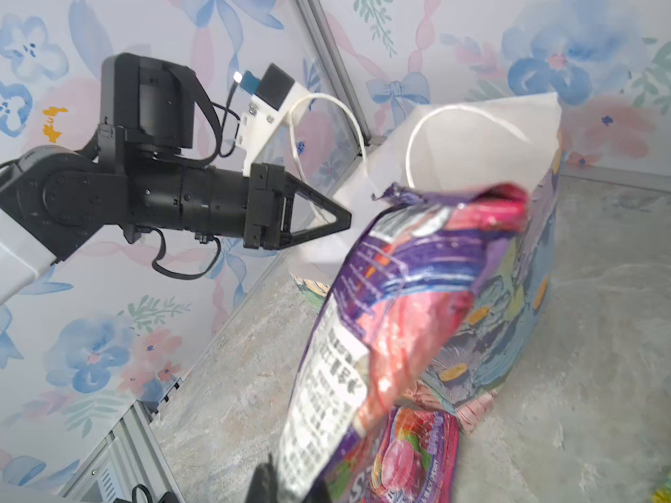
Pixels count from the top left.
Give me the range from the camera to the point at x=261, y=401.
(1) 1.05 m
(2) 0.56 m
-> (2)
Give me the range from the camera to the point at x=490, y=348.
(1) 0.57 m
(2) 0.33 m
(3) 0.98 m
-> (2)
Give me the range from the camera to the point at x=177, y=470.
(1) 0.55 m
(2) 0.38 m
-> (1)
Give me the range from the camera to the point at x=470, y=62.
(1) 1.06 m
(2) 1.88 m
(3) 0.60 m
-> (3)
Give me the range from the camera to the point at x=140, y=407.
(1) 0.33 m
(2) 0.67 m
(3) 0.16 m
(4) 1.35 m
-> (2)
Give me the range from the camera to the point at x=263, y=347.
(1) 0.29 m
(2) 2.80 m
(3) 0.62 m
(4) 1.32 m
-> (3)
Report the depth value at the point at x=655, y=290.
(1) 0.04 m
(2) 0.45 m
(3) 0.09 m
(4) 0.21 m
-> (2)
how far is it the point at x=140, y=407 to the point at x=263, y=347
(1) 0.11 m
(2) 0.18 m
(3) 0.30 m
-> (3)
